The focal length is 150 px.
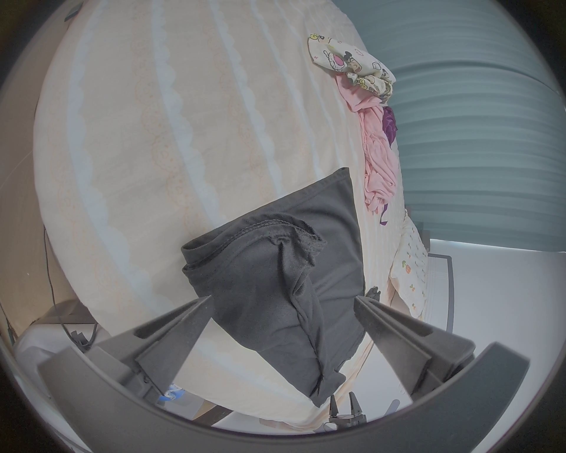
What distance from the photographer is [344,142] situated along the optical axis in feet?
0.86

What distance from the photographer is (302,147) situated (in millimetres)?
183

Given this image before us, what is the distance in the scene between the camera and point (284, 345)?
180 millimetres

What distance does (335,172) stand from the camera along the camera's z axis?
0.745 feet

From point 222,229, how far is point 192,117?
9.8 cm

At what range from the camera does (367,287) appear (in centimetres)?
43.2

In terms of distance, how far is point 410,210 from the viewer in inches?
50.68

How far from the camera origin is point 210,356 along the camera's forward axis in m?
0.12

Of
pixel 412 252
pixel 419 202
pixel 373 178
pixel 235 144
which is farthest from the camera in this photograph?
pixel 419 202

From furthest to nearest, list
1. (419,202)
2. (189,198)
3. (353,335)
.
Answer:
1. (419,202)
2. (353,335)
3. (189,198)

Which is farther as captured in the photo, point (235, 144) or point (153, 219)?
point (235, 144)

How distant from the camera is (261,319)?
149 mm

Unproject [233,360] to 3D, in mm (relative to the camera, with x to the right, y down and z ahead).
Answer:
(-54, 149, 132)

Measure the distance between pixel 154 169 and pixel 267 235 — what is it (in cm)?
11.1

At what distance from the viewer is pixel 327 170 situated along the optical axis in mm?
223

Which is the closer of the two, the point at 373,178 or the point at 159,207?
the point at 159,207

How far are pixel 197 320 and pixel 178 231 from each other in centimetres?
6.5

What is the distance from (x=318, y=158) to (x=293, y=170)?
5.8cm

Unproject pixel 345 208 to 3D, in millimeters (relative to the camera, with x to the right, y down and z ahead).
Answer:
(108, -32, 249)

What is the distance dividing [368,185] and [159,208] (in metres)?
0.39

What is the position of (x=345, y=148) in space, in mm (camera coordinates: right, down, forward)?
(120, -151, 262)

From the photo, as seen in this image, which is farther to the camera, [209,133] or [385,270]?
[385,270]

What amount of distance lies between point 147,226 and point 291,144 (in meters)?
0.17
